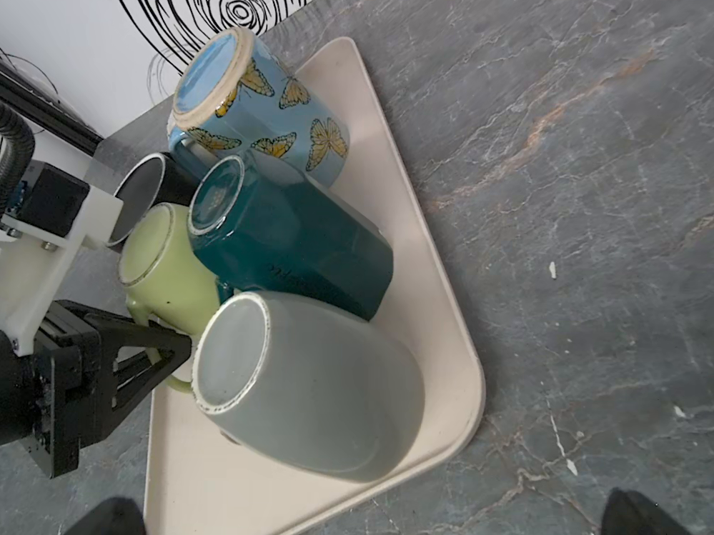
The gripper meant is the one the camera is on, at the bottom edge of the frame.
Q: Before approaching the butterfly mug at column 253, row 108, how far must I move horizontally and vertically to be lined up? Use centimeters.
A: 7.7 cm to the left, 1.7 cm up
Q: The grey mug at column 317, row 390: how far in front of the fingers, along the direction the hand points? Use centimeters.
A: about 9.9 cm
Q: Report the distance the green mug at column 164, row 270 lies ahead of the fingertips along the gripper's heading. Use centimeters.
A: about 19.2 cm
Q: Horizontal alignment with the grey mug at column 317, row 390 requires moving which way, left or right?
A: left
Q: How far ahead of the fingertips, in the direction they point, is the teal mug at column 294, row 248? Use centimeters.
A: about 16.4 cm
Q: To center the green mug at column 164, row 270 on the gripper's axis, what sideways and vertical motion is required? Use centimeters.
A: 12.2 cm to the left, 5.6 cm down
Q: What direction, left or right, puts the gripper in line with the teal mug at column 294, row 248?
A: left
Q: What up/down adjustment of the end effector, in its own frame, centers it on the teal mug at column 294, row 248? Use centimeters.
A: 2.8 cm down
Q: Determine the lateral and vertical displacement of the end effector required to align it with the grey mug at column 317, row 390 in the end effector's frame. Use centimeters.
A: 2.1 cm to the left, 6.1 cm down
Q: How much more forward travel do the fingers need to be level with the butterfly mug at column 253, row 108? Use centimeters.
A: about 27.5 cm
